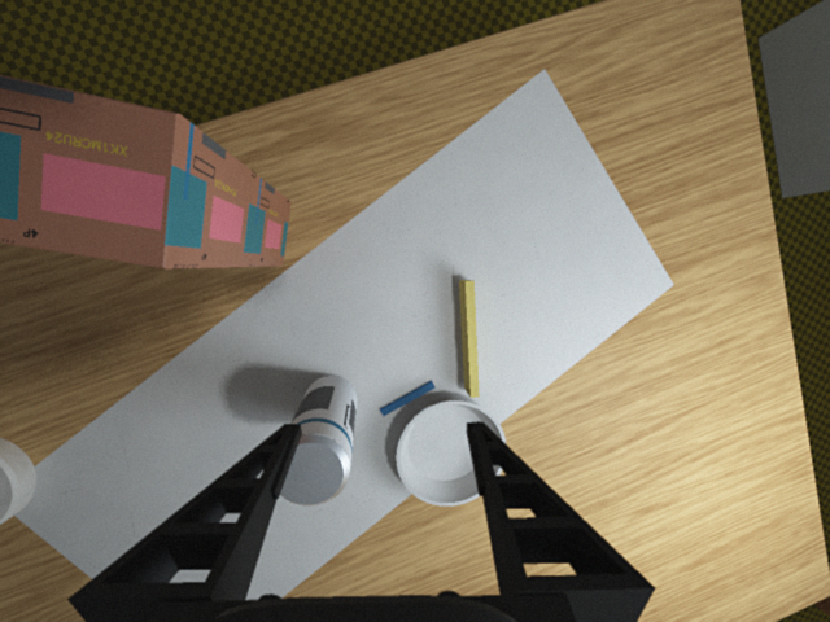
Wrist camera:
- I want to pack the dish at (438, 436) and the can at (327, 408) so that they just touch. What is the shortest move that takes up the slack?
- Approx. 0.05 meters.
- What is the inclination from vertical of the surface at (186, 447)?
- Approx. 90°.
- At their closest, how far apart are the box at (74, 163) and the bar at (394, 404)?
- Approx. 0.18 meters.
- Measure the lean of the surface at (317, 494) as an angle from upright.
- Approx. 89°.
